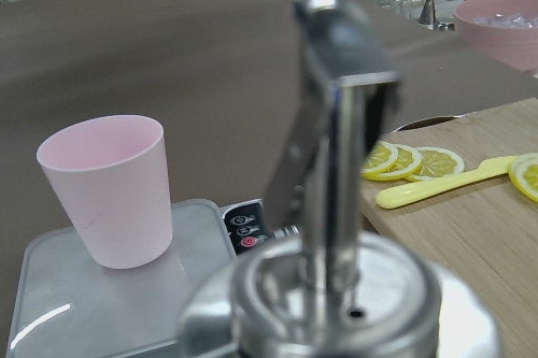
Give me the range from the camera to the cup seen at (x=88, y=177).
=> 27.7 cm from the camera.
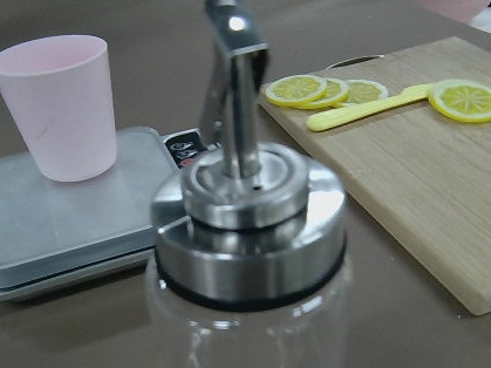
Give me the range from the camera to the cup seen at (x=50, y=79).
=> 32.8 cm from the camera.
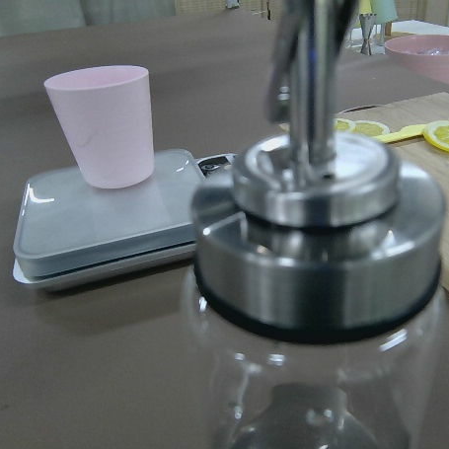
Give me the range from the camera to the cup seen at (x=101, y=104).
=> 32.2 cm from the camera.
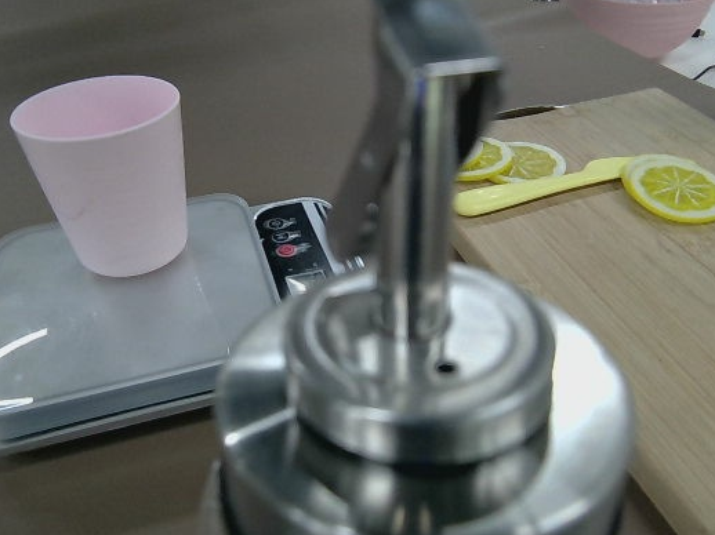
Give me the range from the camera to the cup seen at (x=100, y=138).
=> 26.8 cm from the camera.
